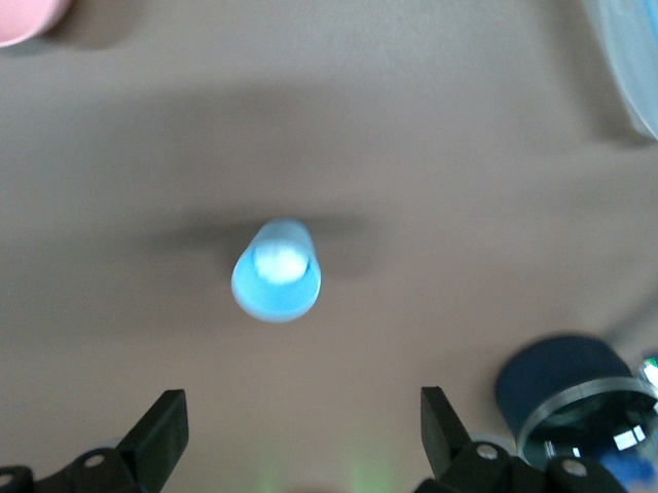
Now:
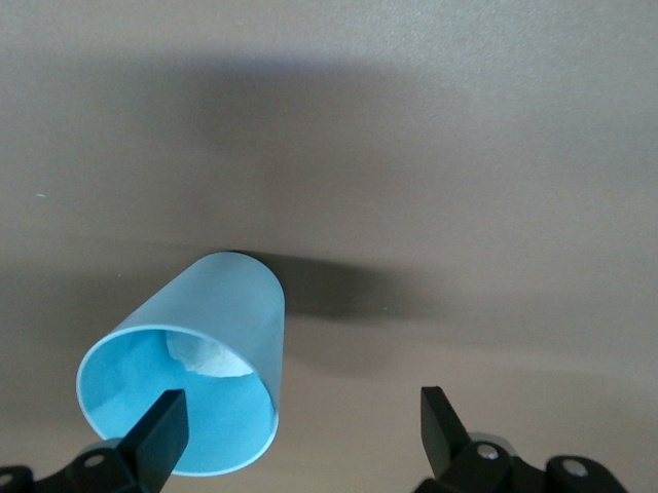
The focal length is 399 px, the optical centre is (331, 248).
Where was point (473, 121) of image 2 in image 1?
[388, 133]
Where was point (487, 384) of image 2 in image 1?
[431, 268]
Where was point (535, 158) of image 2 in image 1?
[422, 144]
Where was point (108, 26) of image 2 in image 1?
[212, 121]
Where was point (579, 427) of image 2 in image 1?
[488, 284]
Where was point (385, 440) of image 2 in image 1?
[383, 314]
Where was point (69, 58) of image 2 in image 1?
[195, 138]
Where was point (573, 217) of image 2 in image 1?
[449, 169]
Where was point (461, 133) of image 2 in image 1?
[384, 139]
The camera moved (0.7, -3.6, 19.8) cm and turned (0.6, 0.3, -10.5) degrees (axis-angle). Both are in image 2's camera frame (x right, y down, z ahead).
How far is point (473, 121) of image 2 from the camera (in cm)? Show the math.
In image 1: (388, 133)
Lens distortion: small
With the camera's turn undone = (388, 133) rotated by (-0.6, -0.3, 10.5) degrees = (405, 150)
Disparity in x = 405 - 473 = -68 px
Pixels from centre = 405 - 331 = 74 px
Depth = (focal length × move right - pixels from centre × move ahead) / disparity = (399 × 0.7 - 74 × 19.8) / (-68) = (279.3 - 1465.2) / (-68) = -1185.9 / (-68) = 17.4 cm
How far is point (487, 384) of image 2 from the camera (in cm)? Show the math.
In image 1: (431, 268)
Lens distortion: small
With the camera's turn undone = (431, 268) rotated by (-0.6, -0.3, 10.5) degrees = (423, 290)
Disparity in y = 290 - 384 = -94 px
Pixels from centre = 290 - 248 = 42 px
Depth = (focal length × move down - pixels from centre × move ahead) / disparity = (399 × (-3.6) - 42 × 19.8) / (-94) = (-1436.4 - 831.6) / (-94) = -2268 / (-94) = 24.1 cm
